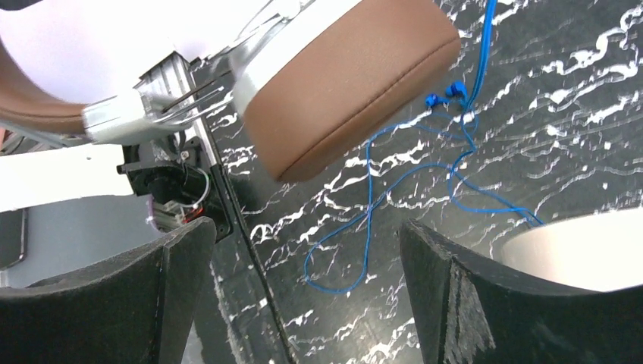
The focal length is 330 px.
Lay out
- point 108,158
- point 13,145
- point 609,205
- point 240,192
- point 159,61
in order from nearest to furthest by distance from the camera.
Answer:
point 609,205 < point 108,158 < point 240,192 < point 159,61 < point 13,145

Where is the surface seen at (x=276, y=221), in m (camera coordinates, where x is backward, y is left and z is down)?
(-0.479, 0.067, 0.053)

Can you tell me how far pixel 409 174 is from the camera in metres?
0.436

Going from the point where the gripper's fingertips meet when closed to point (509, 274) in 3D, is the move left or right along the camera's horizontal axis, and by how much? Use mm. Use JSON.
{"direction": "right", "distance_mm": 54}

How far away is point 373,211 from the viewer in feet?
1.433

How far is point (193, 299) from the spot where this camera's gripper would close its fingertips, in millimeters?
54

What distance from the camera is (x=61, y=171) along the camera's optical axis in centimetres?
39.1

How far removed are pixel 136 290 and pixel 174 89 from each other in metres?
0.645

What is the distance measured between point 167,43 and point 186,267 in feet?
2.176

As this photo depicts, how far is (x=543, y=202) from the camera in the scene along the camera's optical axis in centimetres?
37.5

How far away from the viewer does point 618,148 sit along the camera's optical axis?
1.204 ft

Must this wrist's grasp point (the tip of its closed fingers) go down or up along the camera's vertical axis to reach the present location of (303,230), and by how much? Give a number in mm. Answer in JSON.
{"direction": "down", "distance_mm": 46}

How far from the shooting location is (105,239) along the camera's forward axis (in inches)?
22.92

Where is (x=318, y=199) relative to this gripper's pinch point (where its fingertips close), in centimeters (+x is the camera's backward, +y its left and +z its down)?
(-31.9, -0.3, 0.3)

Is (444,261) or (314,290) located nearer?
(444,261)

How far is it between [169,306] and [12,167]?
415 mm

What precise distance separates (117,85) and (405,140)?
0.599 meters

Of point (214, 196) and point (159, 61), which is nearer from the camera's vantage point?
point (214, 196)

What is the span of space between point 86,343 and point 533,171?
0.443 meters

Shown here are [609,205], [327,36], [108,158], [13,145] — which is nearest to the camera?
[327,36]

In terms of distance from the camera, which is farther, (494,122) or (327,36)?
(494,122)

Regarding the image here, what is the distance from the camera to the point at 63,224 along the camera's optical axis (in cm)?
63.1

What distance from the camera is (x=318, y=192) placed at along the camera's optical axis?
0.471 metres

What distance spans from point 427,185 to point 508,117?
0.135 metres

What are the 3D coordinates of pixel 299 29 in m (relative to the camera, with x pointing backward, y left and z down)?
(-0.084, 0.006, -0.040)

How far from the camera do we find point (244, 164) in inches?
20.89

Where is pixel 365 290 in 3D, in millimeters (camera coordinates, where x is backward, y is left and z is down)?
(-409, -54, 130)
